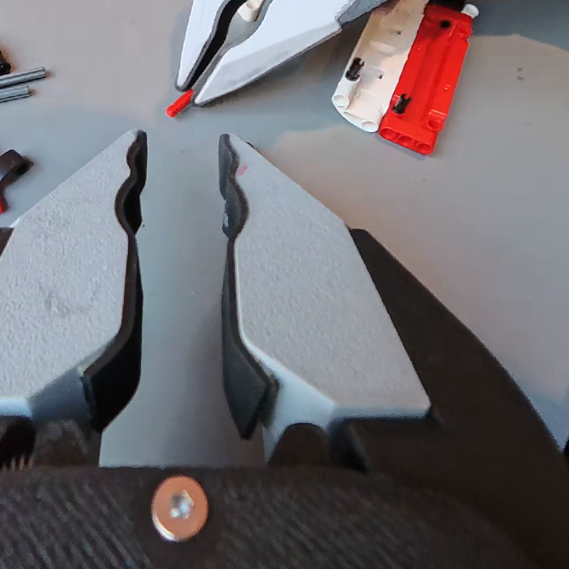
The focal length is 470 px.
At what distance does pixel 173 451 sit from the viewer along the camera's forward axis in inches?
6.13

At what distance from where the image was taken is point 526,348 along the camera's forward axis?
20.2cm

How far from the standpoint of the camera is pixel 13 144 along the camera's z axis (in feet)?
0.532

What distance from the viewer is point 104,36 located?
0.187 meters

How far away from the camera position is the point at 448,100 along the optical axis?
0.217 metres

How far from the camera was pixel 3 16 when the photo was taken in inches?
6.85
